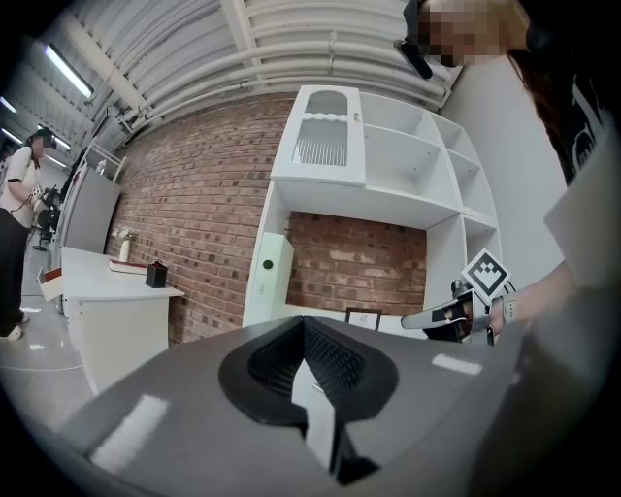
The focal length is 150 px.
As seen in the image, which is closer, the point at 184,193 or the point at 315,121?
the point at 315,121

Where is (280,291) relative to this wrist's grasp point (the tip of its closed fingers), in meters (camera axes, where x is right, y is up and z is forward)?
(-0.092, -0.095, 0.345)

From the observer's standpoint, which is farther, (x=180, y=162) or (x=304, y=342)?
(x=180, y=162)

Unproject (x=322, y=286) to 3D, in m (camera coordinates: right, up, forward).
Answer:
(0.074, -0.195, 0.676)

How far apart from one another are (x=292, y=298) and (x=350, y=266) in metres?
0.319

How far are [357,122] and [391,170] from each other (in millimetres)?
351

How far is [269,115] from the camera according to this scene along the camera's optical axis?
3.063 feet

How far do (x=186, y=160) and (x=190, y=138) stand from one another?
1.083ft

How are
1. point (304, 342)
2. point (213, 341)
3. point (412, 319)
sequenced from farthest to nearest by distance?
point (412, 319) > point (304, 342) > point (213, 341)

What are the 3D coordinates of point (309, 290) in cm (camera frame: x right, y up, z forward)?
(1.0, -21.3, 67.6)

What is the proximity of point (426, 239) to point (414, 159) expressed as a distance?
0.427 m

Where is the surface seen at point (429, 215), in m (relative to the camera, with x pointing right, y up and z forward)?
(0.498, 0.122, 0.488)

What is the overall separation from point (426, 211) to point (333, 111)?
56.2cm

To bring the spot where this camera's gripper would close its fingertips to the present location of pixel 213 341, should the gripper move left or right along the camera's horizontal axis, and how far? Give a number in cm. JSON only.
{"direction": "left", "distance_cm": 5.9}

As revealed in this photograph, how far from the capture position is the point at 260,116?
0.937 meters

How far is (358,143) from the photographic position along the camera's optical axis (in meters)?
0.439

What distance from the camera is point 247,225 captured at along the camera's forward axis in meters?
0.758

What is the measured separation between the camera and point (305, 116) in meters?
0.484

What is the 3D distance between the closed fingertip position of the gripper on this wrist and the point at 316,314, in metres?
0.527

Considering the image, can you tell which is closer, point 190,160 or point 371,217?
point 371,217

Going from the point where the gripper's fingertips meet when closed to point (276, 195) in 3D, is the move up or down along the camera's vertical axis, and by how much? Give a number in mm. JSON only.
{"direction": "up", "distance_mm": 226}

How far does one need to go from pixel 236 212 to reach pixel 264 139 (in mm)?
574

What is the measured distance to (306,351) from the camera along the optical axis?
9.9cm

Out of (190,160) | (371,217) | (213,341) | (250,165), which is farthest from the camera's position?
(190,160)

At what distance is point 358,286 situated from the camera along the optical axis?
66.4 cm

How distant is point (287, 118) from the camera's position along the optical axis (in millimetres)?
905

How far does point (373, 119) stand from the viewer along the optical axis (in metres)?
0.660
